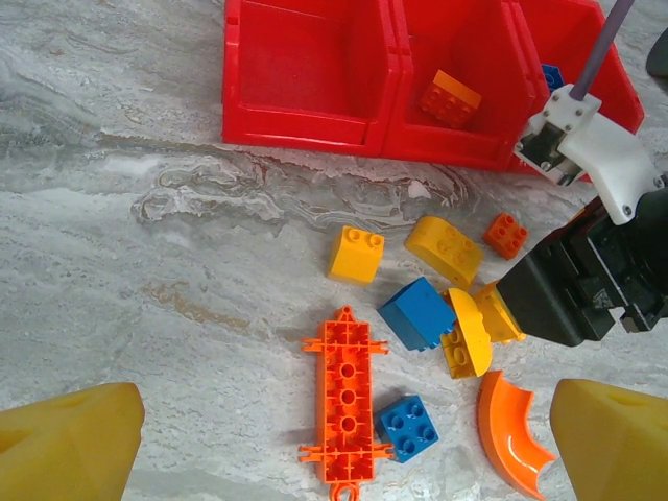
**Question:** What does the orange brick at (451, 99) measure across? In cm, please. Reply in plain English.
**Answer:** The orange brick at (451, 99) is roughly 4.6 centimetres across.

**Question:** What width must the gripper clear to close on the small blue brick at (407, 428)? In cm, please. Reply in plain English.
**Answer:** The real-world width of the small blue brick at (407, 428) is close to 3.5 centimetres.

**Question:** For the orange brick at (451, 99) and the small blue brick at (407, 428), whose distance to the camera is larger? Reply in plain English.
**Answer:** Ranking the orange brick at (451, 99) and the small blue brick at (407, 428) by depth, the farther comes out as the orange brick.

